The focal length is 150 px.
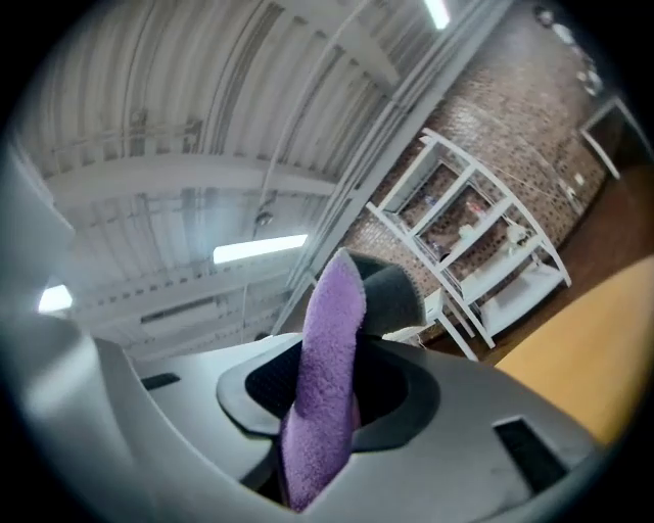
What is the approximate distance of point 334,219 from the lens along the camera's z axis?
2571 millimetres

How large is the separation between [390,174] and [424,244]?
43.05 inches

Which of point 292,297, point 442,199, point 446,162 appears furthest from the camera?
point 292,297

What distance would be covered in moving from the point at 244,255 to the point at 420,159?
81.53 inches

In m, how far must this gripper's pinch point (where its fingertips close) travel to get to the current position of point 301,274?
3.565

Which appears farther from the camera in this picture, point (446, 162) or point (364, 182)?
point (364, 182)

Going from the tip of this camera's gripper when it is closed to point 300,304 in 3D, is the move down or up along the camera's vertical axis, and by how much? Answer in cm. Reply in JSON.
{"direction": "down", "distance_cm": 128.8}

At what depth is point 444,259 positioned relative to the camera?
1.215 m

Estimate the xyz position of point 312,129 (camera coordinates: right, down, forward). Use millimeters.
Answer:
(-189, -1499, 1491)

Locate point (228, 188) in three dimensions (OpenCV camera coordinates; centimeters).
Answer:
(-113.5, -77.9, 148.1)

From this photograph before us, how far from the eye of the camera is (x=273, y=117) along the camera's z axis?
1.164 m

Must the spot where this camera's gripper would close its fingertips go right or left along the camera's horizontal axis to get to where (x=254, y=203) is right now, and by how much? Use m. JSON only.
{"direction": "left", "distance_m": 0.972}

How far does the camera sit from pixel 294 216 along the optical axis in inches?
99.74

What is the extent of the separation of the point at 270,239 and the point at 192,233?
1.053 meters

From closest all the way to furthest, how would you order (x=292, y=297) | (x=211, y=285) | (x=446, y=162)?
(x=446, y=162) → (x=211, y=285) → (x=292, y=297)

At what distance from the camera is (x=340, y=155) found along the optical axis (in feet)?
6.783

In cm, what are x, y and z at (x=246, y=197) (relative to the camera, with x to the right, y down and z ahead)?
(-102.2, -74.5, 172.6)

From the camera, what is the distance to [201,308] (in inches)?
91.03

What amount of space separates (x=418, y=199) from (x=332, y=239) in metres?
1.652

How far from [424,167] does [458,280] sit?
141.4 centimetres

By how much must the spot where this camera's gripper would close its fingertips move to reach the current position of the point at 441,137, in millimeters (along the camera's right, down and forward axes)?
(1011, -1112, 855)

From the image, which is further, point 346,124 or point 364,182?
point 364,182

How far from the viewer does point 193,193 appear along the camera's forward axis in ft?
4.091

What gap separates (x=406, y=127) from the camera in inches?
62.88

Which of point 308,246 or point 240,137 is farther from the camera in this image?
point 308,246

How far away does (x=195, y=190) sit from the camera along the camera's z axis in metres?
1.241

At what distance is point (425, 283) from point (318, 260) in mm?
2138
